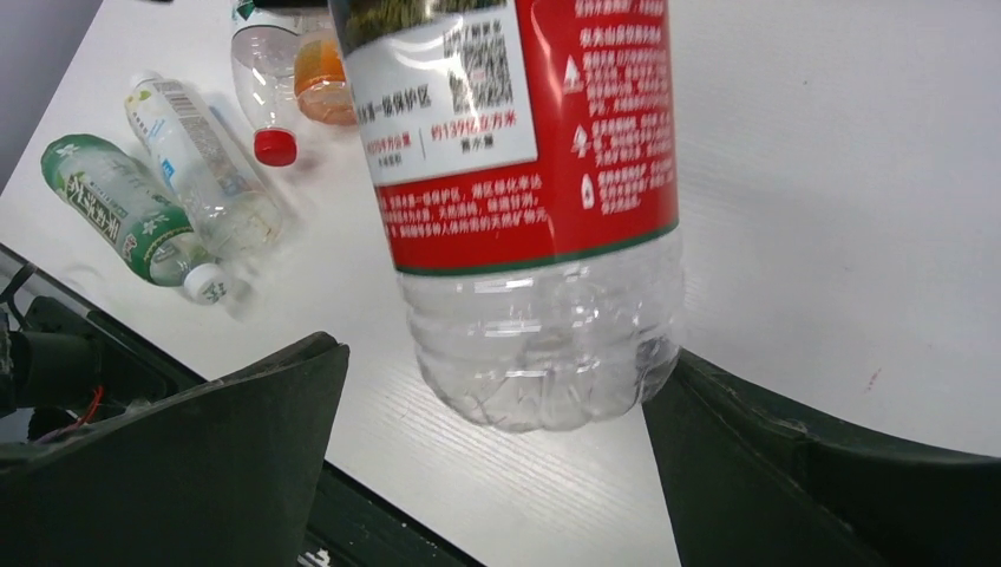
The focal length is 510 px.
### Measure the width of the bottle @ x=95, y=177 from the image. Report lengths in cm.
5.4

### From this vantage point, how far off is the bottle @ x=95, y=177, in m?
0.427

